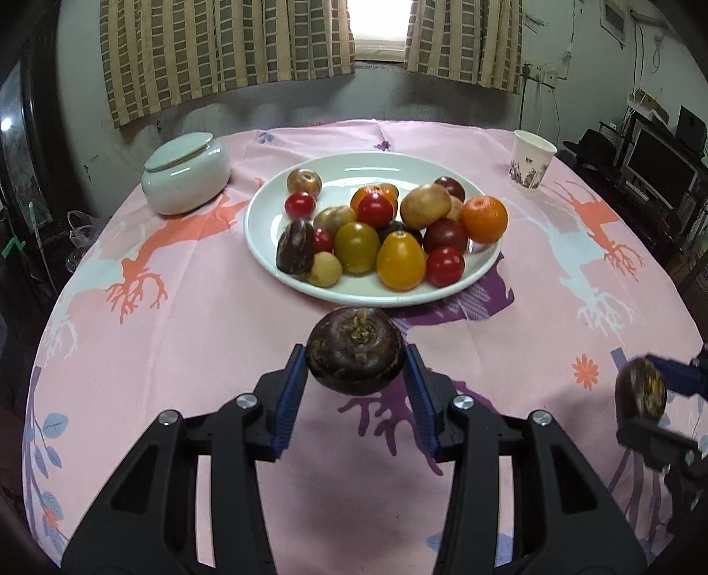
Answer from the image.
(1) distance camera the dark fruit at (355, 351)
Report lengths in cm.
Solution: 11.0 cm
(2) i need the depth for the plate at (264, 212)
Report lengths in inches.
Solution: 10.5 in
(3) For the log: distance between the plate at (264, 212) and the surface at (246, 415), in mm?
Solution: 232 mm
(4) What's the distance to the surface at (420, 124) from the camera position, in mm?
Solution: 496 mm
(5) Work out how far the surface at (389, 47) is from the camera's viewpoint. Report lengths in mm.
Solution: 692 mm
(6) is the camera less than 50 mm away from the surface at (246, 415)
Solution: No
